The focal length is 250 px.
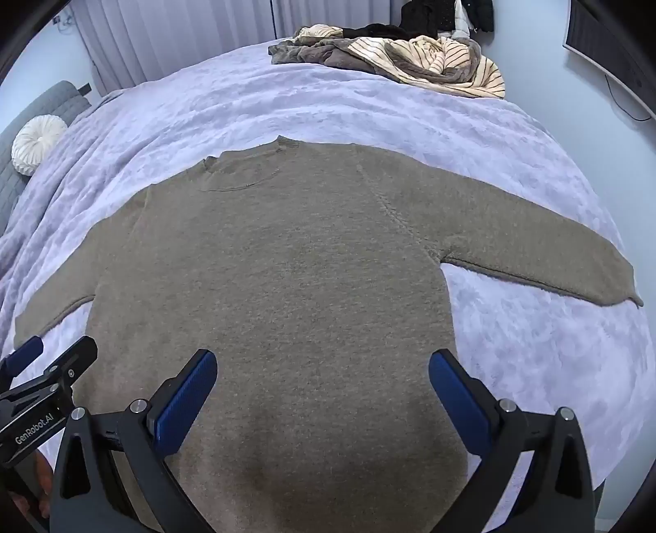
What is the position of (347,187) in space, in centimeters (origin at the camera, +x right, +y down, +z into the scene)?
(2.9, -10.4, 27.1)

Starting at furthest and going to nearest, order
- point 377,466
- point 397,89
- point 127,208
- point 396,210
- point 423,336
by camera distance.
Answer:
point 397,89 → point 127,208 → point 396,210 → point 423,336 → point 377,466

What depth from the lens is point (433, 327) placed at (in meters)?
0.18

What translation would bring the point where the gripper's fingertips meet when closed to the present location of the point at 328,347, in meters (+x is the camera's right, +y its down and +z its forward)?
(0.004, 0.014, 0.056)

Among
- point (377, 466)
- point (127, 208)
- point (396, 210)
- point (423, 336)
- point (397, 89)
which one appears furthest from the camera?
point (397, 89)

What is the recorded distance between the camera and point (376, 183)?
0.27 meters

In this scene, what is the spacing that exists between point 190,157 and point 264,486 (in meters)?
0.45

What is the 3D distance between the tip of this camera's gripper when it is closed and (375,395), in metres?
0.07

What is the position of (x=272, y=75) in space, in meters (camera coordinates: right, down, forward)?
(-0.121, -0.509, 0.464)

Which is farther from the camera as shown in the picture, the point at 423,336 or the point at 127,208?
the point at 127,208

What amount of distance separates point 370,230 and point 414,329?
0.340ft

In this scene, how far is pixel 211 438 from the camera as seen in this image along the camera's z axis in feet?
0.50

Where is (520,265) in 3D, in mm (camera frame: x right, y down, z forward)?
(202, -15, 196)

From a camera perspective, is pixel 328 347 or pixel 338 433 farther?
pixel 328 347

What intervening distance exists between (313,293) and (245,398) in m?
0.10

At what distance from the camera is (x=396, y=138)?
305mm

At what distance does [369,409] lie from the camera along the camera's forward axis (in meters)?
0.16

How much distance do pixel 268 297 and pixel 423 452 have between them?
0.17 metres

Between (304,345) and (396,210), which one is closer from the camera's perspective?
(304,345)

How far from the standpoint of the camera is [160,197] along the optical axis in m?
0.31

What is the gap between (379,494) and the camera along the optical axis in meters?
0.12

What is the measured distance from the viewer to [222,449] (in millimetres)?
148

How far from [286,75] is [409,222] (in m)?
0.51

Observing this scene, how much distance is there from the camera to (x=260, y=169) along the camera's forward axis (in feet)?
0.98

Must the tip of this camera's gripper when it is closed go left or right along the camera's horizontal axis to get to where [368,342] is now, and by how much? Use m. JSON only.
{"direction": "right", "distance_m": 0.034}

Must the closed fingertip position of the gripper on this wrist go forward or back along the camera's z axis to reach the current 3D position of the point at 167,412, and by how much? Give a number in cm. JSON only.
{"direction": "back", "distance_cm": 6.8}

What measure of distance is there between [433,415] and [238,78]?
0.84 m
